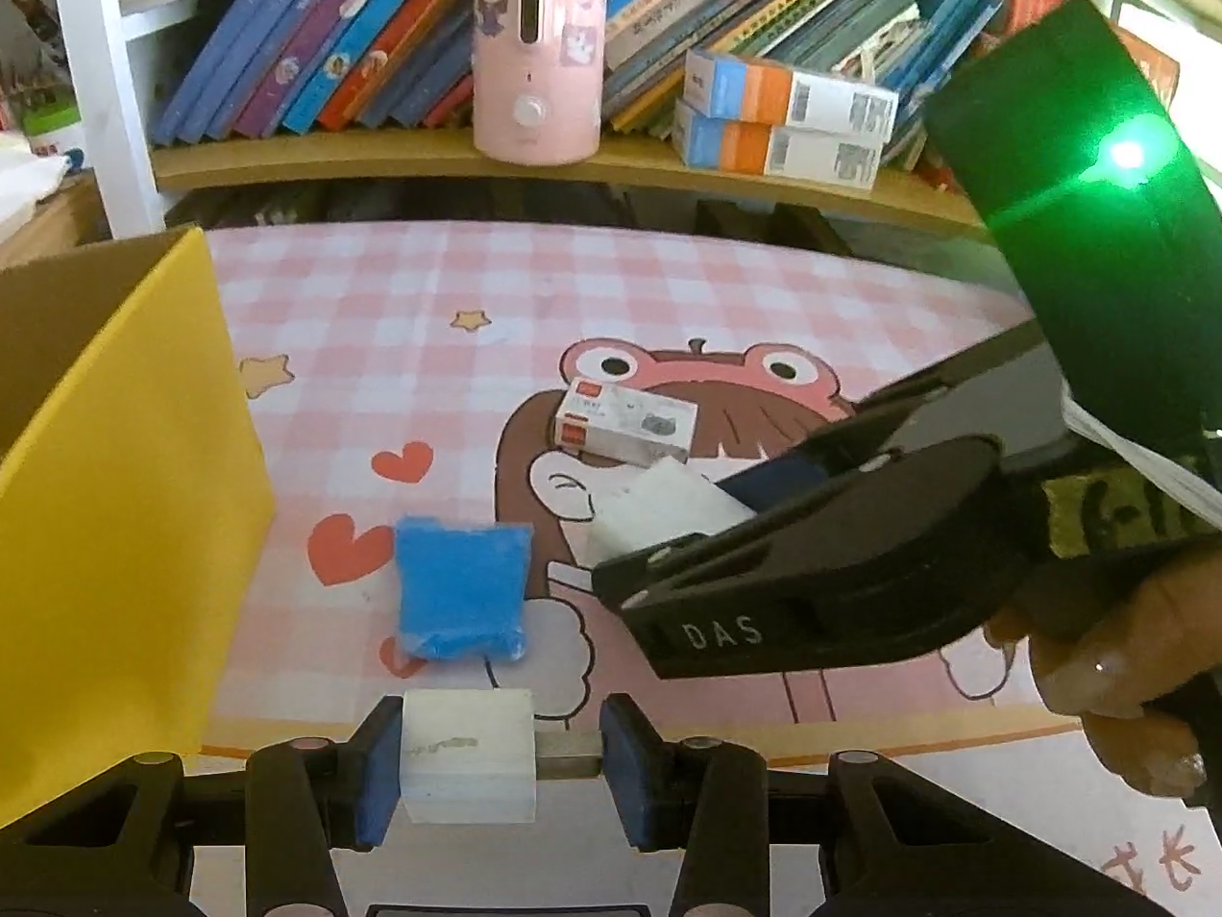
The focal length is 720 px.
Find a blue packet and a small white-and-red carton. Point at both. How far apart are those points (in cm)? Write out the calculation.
Blue packet: pixel (462, 592), depth ≈ 23.2 cm
Small white-and-red carton: pixel (625, 424), depth ≈ 28.1 cm
Gap in the image plane ≈ 8.8 cm
Depth gap = 28.1 - 23.2 = 4.9 cm
Distance = √(gap in the image plane² + depth gap²) = √(8.8² + 4.9²) = 10.1 cm
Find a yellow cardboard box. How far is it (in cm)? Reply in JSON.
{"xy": [107, 501], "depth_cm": 14.7}
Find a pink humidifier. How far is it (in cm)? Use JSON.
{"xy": [536, 39], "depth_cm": 34.9}
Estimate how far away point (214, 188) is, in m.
0.49
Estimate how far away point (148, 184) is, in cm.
43.7
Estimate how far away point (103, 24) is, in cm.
32.8
